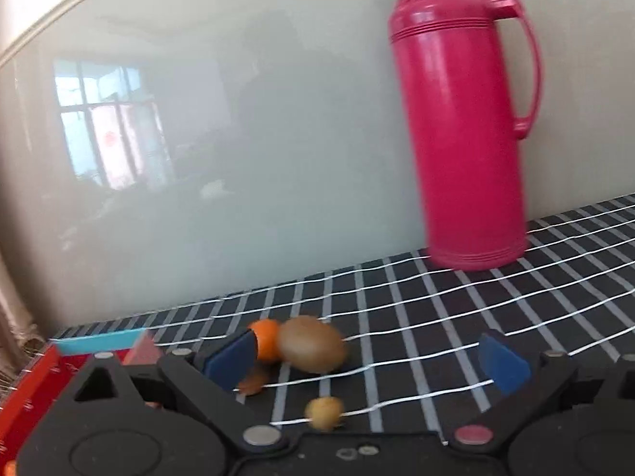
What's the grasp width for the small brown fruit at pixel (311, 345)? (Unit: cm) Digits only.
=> 6.2
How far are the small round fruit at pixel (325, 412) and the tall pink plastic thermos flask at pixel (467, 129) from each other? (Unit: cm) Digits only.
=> 30.3
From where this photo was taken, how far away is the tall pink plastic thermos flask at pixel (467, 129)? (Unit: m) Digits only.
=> 0.357
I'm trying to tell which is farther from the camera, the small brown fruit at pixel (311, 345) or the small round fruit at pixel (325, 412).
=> small brown fruit
